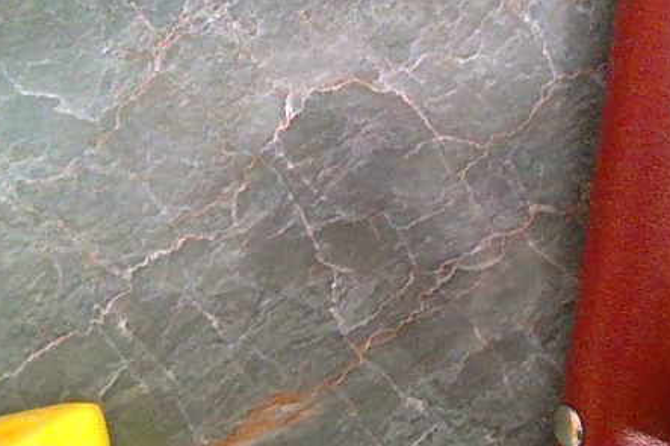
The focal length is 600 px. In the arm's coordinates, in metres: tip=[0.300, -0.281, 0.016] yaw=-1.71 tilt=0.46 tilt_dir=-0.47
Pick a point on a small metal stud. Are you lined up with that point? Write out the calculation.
Small metal stud: at (569, 430)
Spot straight below the gripper: (390, 399)
Gap right in the image: about 0.028 m
Gap up in the image: about -0.004 m
Image right, in the arm's axes = (cos(yaw), sin(yaw)) = (cos(-1.71), sin(-1.71)) = (-0.139, -0.990)
Image up, in the arm's axes = (-sin(yaw), cos(yaw)) = (0.990, -0.139)
Move = gap right * image right + gap up * image up = 0.028 * (-0.139, -0.990) + (-0.004) * (0.990, -0.139) = (-0.008, -0.027) m
Goal = tip + move = (0.300, -0.281) + (-0.008, -0.027) = (0.292, -0.308) m
Length of the move = sqrt((-0.008)^2 + (-0.027)^2) = 0.028 m
Lined up (within 0.02 m)? 0.028 >= 0.02, so no
